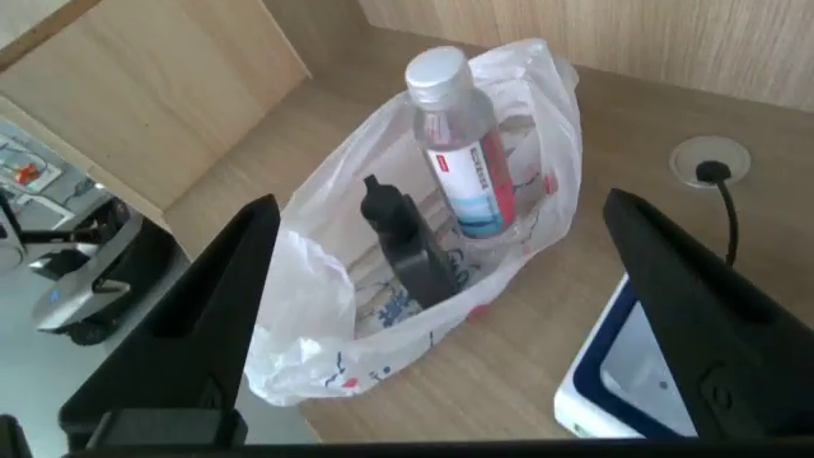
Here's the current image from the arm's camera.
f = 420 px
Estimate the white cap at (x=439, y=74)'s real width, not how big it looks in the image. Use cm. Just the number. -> 4.2
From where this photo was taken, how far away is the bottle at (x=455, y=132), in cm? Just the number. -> 28.9
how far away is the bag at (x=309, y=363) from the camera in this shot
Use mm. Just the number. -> 311
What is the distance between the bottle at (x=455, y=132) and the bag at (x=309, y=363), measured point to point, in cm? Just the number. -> 20.0
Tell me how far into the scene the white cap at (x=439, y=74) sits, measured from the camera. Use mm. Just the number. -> 272
